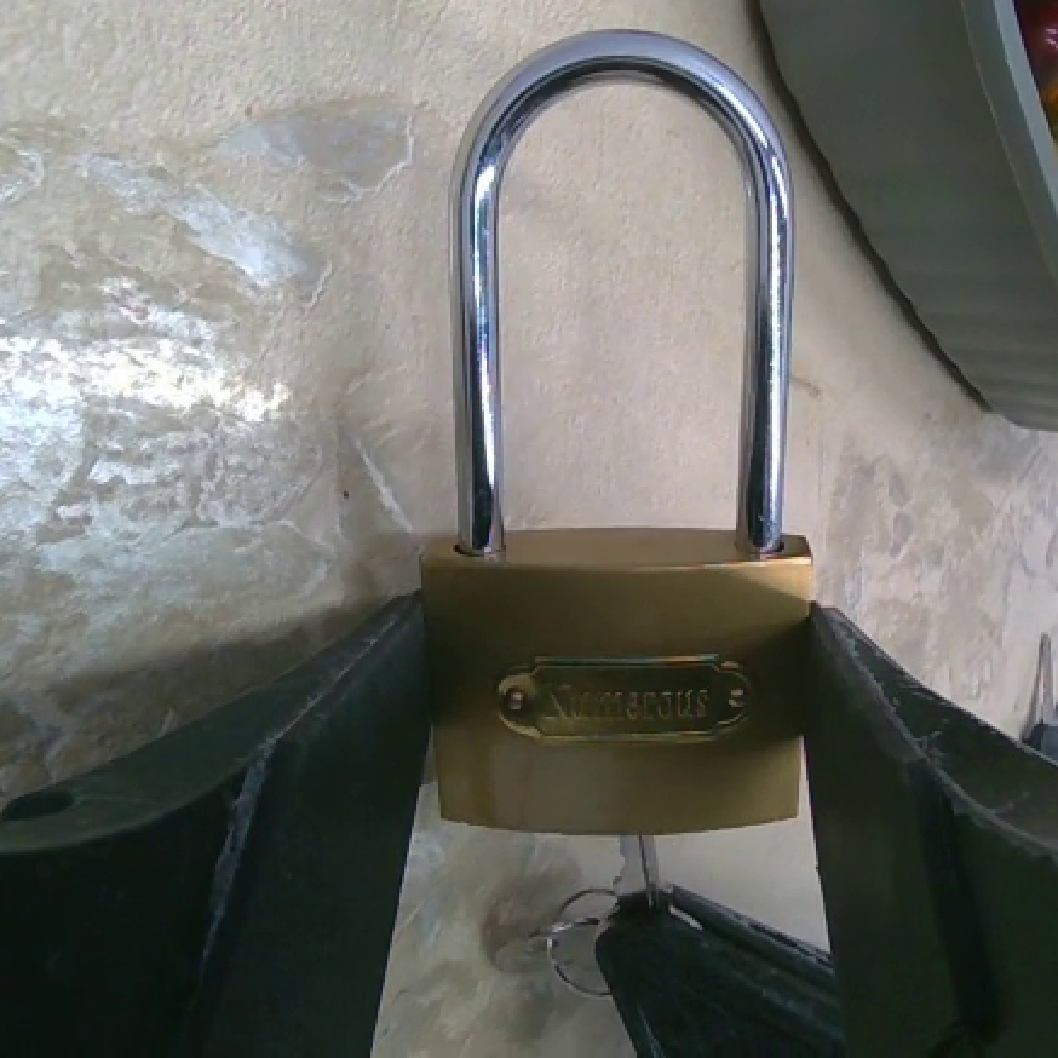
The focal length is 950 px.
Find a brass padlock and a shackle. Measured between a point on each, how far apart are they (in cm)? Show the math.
Brass padlock: at (616, 669), depth ≈ 13.7 cm
Shackle: at (611, 54), depth ≈ 11.8 cm
Offset across the image ≈ 8.1 cm
Depth offset = 13.7 − 11.8 = 1.9 cm
Straight-line distance = √(offset across the image² + depth offset²) = √(8.1² + 1.9²) = 8.3 cm
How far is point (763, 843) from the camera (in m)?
0.235
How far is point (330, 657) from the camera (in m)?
0.123
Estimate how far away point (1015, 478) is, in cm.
35.6
